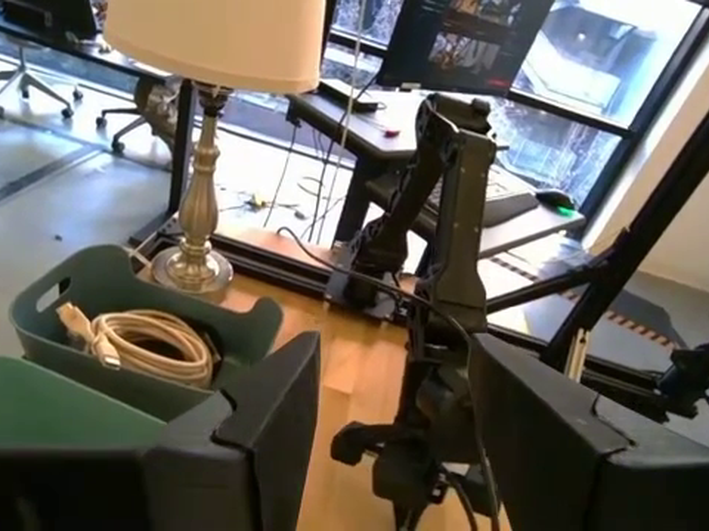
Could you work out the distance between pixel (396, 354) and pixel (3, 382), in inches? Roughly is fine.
21
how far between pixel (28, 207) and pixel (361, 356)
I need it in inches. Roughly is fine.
88
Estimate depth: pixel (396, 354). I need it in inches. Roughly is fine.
32
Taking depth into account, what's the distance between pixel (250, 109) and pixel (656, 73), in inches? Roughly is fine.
114
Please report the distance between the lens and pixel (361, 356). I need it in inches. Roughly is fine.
30
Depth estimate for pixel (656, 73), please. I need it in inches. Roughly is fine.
134
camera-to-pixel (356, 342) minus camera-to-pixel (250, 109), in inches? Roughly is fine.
-104
